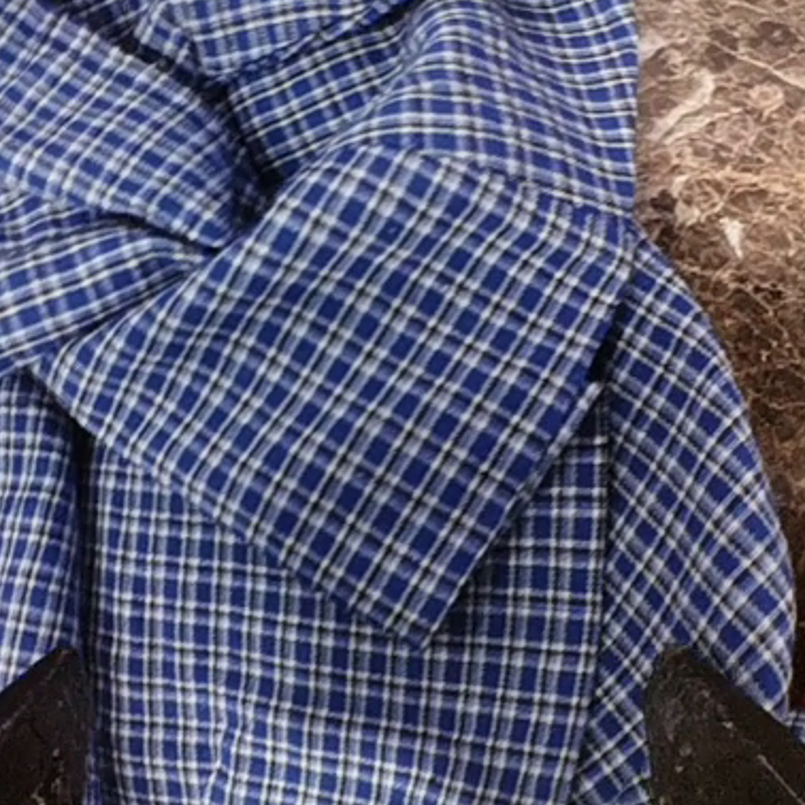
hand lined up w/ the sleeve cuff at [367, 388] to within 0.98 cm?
No.
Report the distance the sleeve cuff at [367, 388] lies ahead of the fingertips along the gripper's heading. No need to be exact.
4 cm.
